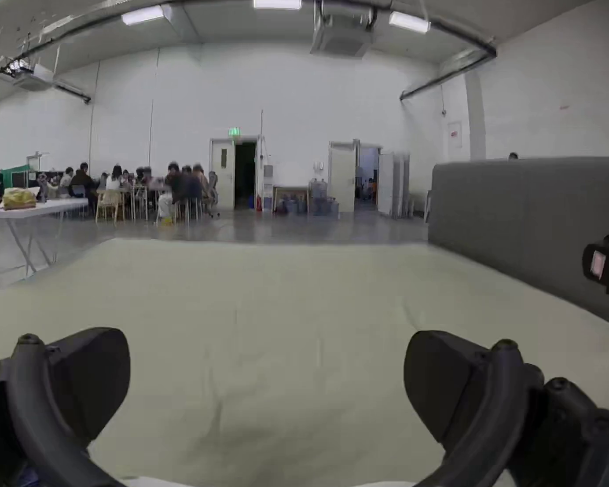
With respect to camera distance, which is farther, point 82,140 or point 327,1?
point 82,140

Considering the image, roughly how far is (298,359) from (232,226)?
181.81 inches

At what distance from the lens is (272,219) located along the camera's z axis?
233.28 inches

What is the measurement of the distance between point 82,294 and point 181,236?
11.042 ft

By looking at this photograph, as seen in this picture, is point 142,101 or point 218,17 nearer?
point 218,17

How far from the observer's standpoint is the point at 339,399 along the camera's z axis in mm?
374

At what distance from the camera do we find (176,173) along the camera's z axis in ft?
14.026

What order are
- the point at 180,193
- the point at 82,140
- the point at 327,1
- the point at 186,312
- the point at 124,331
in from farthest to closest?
the point at 82,140
the point at 180,193
the point at 327,1
the point at 186,312
the point at 124,331

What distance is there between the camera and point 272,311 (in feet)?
2.191

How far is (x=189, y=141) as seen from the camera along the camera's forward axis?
640.0 cm

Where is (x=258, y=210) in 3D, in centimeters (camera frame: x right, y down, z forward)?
(-133.9, -97.3, 717.1)

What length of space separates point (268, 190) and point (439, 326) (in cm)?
674.4

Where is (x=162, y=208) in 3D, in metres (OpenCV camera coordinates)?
(-2.682, -0.625, 4.192)

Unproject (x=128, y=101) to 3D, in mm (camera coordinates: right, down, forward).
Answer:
(-5469, -4377, 5613)

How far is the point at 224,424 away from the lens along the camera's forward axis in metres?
0.300

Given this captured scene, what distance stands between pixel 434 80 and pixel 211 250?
722.7cm

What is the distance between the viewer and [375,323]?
0.622 m

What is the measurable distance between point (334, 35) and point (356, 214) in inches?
203.06

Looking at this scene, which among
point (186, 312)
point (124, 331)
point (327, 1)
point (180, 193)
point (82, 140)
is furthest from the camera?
point (82, 140)

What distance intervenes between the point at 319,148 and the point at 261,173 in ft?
6.235

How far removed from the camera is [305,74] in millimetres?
6461

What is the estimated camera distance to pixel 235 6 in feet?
13.464

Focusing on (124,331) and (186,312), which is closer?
(124,331)
